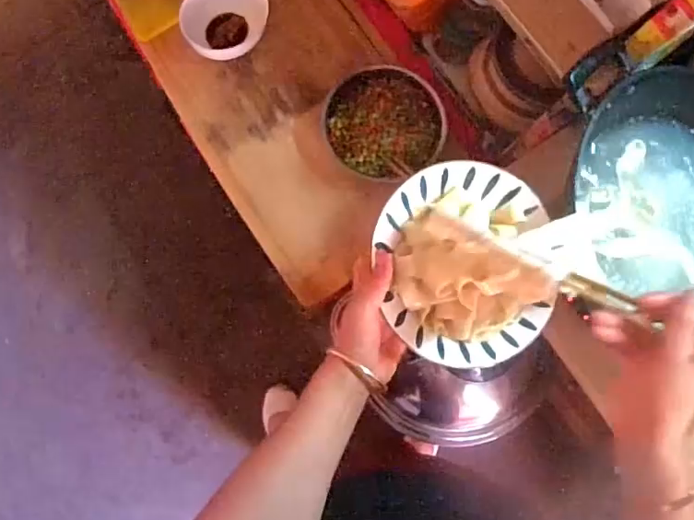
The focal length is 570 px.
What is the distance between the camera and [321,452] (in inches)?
17.06

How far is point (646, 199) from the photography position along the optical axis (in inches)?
24.22

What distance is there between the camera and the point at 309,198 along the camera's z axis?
0.934 meters

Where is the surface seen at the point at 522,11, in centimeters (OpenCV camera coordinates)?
(21.8, -32.9, 67.0)

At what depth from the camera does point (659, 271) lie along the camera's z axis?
60.2 cm

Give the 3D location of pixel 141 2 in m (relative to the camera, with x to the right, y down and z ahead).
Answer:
(-0.412, -0.473, 0.951)

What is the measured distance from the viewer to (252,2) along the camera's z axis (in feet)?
2.938

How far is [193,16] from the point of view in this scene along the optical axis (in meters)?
0.893

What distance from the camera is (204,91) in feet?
3.067

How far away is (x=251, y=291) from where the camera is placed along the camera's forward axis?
1.456 meters

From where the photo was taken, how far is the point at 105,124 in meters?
1.462

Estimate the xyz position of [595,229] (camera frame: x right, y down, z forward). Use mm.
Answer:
(276, -34, 592)
